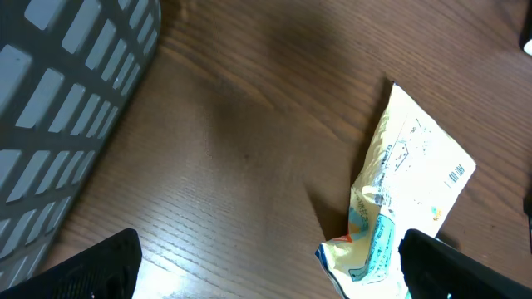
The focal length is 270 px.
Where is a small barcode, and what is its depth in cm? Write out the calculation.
Location: (457, 173)
Edges: (446, 184), (462, 167)
Size in the image = sqrt((462 - 446)**2 + (184 - 167)**2) = 23 px
Real size ~ 2.4 cm
Distance from the camera = focal length * real size / size in the image = 270 * 2.4 / 23 = 28.2 cm
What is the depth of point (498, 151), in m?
0.320
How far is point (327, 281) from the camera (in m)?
0.275
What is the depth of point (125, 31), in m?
0.160
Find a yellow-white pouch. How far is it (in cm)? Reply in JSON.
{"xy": [418, 169], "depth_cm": 24.8}
